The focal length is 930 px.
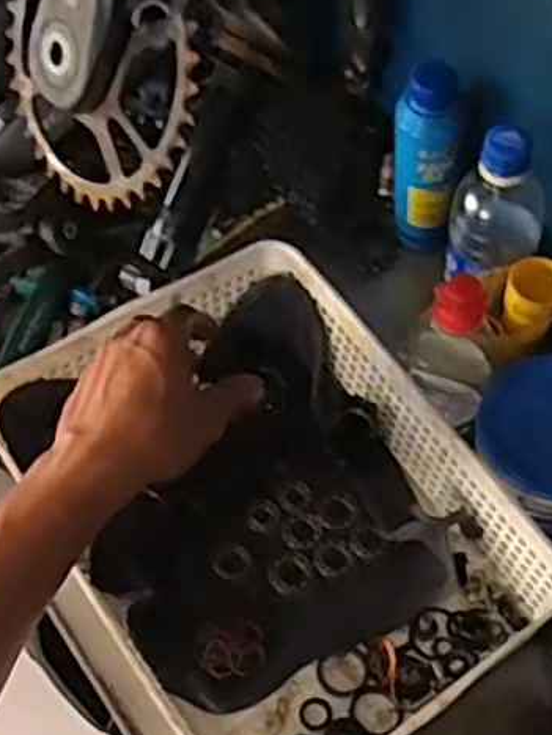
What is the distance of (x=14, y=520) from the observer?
442 millimetres

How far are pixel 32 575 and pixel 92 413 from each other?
9.6 centimetres

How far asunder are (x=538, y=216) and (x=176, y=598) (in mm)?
355

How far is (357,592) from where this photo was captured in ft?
1.998

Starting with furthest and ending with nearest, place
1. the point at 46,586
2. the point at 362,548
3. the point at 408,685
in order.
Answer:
the point at 362,548 → the point at 408,685 → the point at 46,586

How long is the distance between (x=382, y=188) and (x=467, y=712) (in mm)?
418

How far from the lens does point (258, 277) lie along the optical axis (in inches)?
27.22

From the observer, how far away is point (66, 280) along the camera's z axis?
729mm

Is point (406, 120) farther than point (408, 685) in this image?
Yes

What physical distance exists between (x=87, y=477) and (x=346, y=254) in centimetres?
37.4

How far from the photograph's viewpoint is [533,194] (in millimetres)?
651

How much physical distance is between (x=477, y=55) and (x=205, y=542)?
14.76 inches

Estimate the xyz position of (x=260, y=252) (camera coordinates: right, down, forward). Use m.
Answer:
(-0.010, -0.076, 0.677)

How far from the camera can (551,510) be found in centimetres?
57.3

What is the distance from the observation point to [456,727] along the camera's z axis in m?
0.569

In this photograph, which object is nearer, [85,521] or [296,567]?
[85,521]

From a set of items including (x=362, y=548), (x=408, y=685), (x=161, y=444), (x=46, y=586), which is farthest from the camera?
(x=362, y=548)

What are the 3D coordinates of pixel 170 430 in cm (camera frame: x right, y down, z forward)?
(-5.5, 3.5, 50.4)

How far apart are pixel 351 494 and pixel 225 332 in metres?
0.156

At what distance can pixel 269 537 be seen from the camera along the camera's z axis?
2.075 ft

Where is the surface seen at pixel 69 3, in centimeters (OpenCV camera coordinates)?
(-9.3, -16.2, 47.7)

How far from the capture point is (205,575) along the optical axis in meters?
0.610

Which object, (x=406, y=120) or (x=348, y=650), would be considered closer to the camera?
(x=348, y=650)
